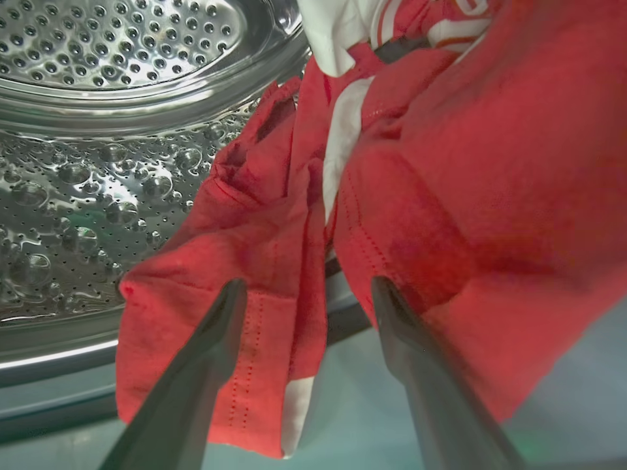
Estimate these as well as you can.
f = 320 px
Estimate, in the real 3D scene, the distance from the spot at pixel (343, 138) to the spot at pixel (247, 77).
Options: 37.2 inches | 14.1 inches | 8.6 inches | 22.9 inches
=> 8.6 inches
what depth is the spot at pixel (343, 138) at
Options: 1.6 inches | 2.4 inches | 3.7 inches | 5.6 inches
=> 5.6 inches
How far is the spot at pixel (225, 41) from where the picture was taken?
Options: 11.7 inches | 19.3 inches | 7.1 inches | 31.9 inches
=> 11.7 inches
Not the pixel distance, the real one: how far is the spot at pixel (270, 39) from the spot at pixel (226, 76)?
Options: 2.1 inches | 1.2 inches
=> 2.1 inches
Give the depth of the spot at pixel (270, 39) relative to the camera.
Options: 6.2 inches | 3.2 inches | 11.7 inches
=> 11.7 inches
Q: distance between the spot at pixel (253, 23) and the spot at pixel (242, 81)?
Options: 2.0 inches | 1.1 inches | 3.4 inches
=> 2.0 inches
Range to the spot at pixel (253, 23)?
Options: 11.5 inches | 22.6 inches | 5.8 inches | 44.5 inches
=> 11.5 inches
